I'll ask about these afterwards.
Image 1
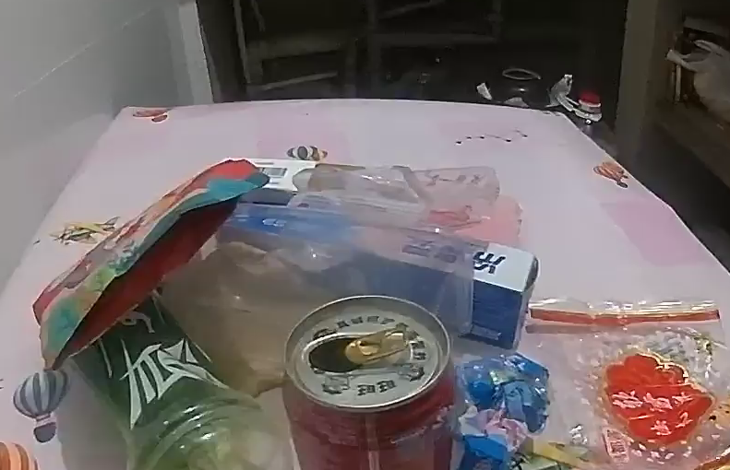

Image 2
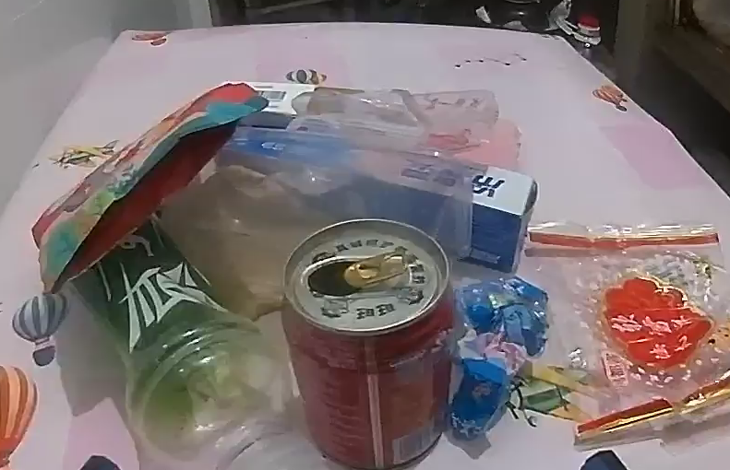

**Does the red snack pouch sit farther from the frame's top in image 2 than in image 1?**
no

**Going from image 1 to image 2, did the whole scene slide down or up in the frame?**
up

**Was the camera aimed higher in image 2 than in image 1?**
no

